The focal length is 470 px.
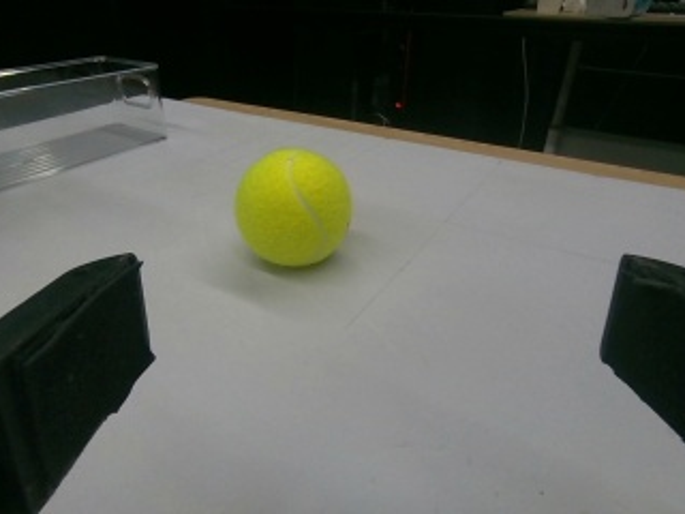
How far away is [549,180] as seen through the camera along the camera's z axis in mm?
395

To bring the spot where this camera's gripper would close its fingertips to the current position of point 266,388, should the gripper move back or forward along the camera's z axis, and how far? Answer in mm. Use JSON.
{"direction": "forward", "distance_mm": 81}

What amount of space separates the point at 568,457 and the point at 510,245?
15.7cm

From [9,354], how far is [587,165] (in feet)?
1.652

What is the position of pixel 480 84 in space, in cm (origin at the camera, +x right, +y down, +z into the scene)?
(49.4, -61.8, 167.2)

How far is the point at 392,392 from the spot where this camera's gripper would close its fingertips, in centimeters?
9.5

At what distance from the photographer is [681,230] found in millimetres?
324

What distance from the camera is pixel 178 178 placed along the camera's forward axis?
38.9cm

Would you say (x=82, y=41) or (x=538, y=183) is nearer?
(x=538, y=183)

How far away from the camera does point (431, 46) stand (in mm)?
1800

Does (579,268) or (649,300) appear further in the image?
(579,268)

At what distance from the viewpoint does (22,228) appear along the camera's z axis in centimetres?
31.1

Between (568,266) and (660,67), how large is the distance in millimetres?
1493

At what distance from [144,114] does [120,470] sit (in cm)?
38.2

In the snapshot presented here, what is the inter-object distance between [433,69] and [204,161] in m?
1.607

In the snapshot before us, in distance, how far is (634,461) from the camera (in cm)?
16.8

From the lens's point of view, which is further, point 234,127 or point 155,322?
point 234,127

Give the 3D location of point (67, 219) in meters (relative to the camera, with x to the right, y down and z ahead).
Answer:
(-0.194, -0.026, 0.323)

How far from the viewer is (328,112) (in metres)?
1.567

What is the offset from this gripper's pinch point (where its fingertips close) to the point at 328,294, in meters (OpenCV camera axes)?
(-0.015, 0.012, 0.138)

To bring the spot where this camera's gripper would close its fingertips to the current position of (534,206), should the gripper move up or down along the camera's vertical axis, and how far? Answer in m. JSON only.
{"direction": "up", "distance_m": 0.046}

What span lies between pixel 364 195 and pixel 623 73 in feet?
4.806

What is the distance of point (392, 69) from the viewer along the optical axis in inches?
77.64

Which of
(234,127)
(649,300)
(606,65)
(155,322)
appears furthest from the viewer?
(606,65)

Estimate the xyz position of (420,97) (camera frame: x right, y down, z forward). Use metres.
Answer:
(0.319, -0.653, 1.907)

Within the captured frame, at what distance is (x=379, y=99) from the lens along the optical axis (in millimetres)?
2000

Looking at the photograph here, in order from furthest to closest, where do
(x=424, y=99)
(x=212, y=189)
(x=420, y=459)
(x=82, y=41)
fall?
(x=424, y=99) > (x=82, y=41) > (x=212, y=189) > (x=420, y=459)
